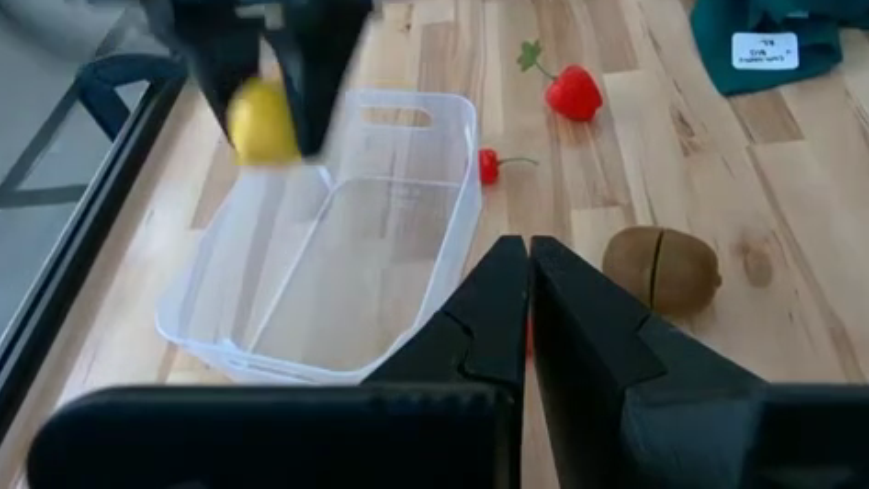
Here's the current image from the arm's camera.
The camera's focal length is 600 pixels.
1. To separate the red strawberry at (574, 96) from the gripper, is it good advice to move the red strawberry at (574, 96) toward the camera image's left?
No
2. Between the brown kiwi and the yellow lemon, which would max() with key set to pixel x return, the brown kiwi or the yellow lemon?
The brown kiwi
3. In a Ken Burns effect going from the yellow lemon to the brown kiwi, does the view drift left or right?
Right
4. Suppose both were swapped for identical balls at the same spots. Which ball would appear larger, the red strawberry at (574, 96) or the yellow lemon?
The yellow lemon
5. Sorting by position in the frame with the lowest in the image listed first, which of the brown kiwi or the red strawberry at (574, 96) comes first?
The brown kiwi
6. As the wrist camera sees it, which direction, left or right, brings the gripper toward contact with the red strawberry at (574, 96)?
Right
